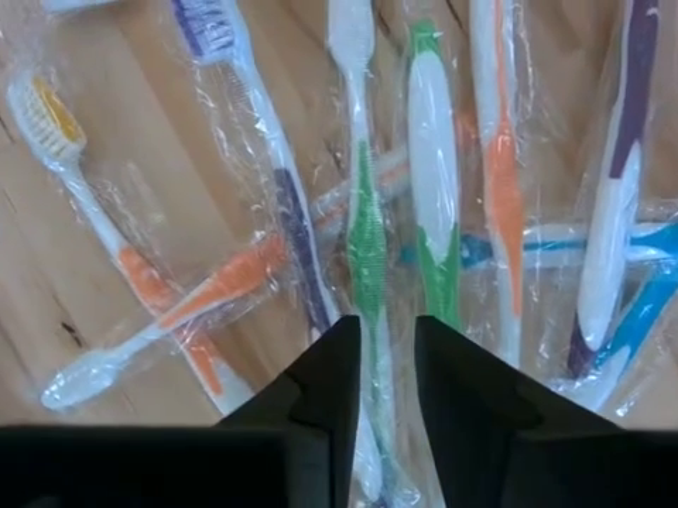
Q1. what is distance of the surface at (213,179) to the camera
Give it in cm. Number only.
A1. 15.8

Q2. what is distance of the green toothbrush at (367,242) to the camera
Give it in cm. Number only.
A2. 14.7

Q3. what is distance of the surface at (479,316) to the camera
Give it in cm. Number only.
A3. 15.2

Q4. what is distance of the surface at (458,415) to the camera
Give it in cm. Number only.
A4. 7.6

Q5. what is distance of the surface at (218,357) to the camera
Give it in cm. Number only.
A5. 16.4

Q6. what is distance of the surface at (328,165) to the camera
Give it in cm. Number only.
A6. 15.3

